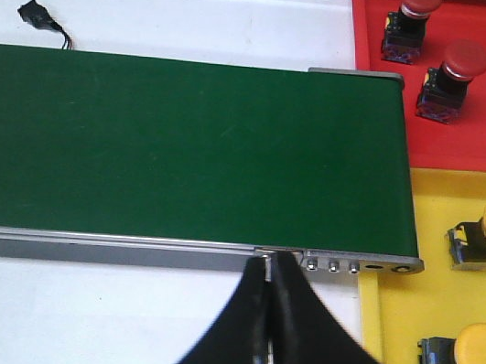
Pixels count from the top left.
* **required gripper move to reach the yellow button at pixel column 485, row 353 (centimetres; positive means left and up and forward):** [-12.3, -12.4, +11.3]
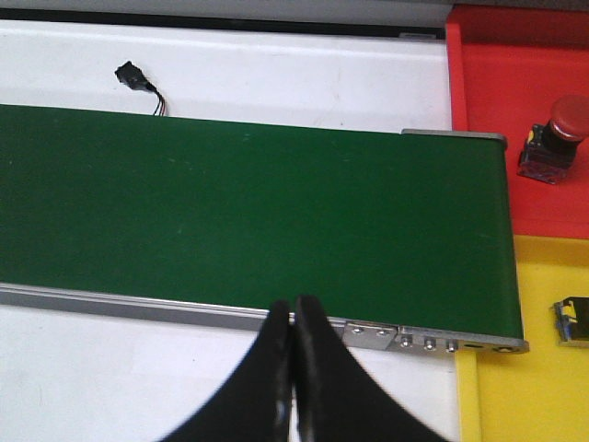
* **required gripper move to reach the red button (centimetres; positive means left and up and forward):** [-20.4, +2.0, +25.3]
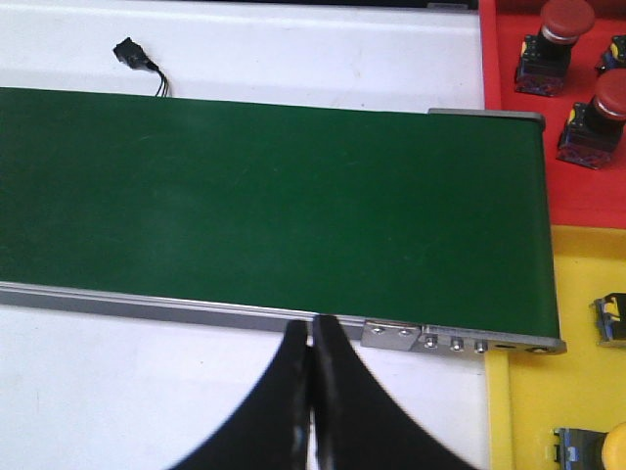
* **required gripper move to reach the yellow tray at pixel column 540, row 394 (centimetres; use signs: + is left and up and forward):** [-14.9, -14.8, +16.6]
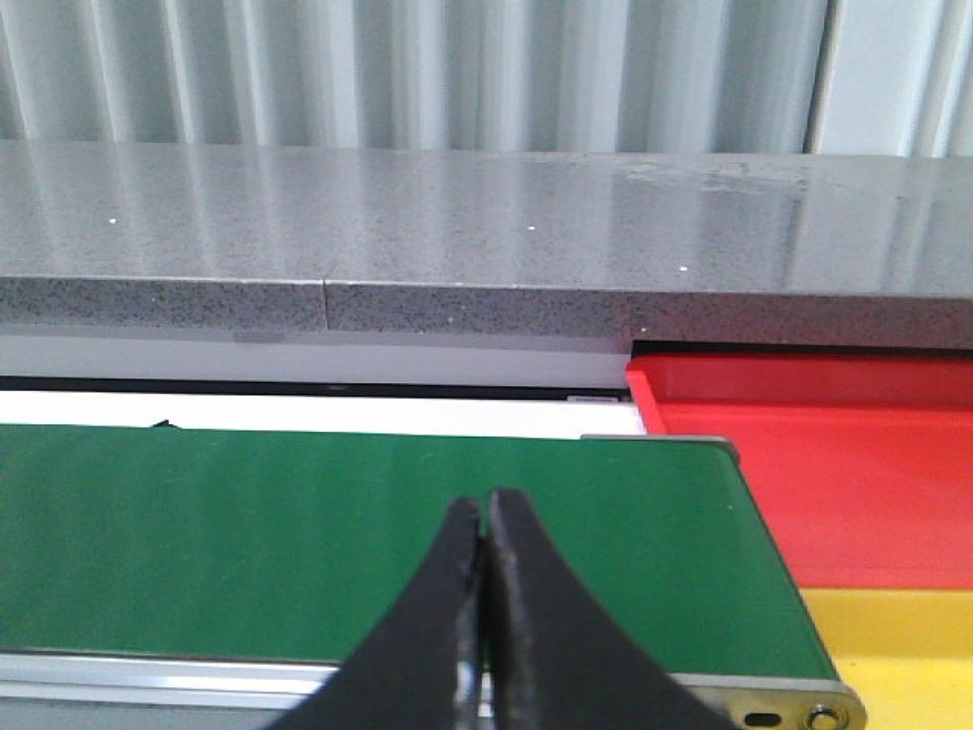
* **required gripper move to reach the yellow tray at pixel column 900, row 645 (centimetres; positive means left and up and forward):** [-18.1, -17.0, +17.0]
